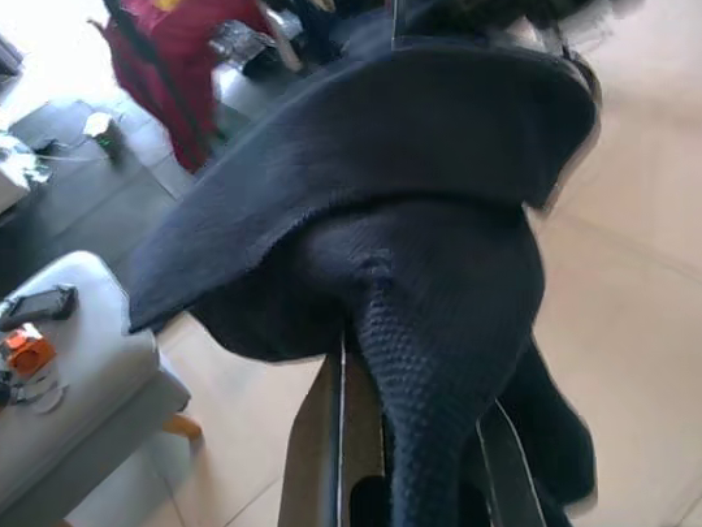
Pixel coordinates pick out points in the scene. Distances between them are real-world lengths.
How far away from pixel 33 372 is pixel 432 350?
3.849 feet

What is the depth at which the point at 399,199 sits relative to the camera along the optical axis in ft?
0.286

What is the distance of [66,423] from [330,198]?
1055 mm

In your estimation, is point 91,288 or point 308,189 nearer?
point 308,189

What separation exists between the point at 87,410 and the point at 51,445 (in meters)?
0.080

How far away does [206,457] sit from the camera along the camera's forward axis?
1.216 metres

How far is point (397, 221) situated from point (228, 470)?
47.98 inches

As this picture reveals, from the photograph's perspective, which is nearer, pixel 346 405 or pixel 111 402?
pixel 346 405

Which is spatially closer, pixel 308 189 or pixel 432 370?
pixel 432 370

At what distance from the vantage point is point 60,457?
0.969 metres

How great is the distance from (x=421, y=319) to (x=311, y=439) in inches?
0.82

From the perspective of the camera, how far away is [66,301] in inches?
44.80

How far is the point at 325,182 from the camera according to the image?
0.306 ft

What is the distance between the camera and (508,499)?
0.211 ft

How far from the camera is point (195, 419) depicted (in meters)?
1.297

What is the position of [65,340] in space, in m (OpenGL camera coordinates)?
(-0.581, -0.156, -1.082)

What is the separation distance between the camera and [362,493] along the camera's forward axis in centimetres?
6.4

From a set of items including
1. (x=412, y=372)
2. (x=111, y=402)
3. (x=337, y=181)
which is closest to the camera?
(x=412, y=372)

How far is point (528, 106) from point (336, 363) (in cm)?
8.4

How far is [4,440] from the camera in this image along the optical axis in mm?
964

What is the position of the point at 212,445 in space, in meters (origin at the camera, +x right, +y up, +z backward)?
(-0.318, -0.418, -1.229)

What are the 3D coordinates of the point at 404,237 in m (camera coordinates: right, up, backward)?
(0.008, 0.004, -0.077)

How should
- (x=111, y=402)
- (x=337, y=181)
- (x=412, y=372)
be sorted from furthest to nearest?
(x=111, y=402), (x=337, y=181), (x=412, y=372)
